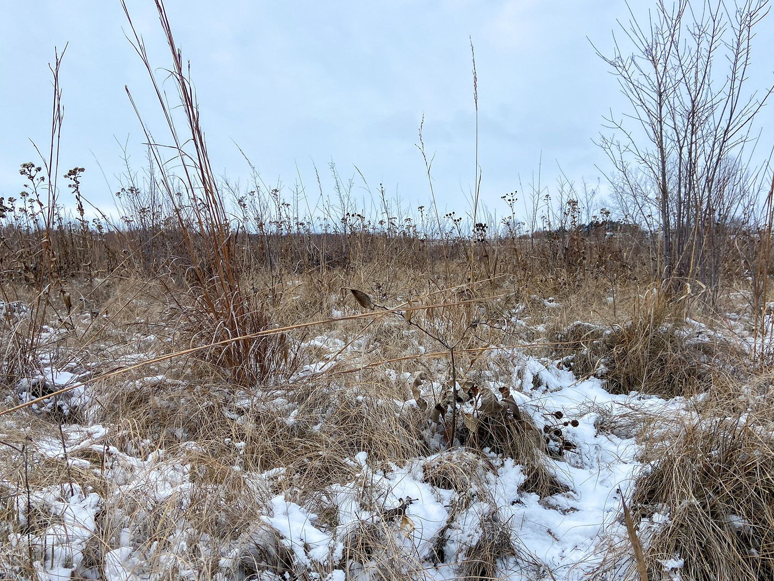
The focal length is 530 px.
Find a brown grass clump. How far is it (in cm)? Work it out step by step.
Pixel: (643, 351)
Edge pixels: (557, 338), (715, 357)
Apparent size = sqrt((715 - 557)^2 + (357 - 338)^2) = 159 px
True size: about 68.0 cm
Depth = focal length * true size / apparent size = 530 * 68.0 / 159 = 226.7 cm
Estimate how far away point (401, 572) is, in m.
1.273
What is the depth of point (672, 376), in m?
2.188
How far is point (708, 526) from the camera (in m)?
1.326
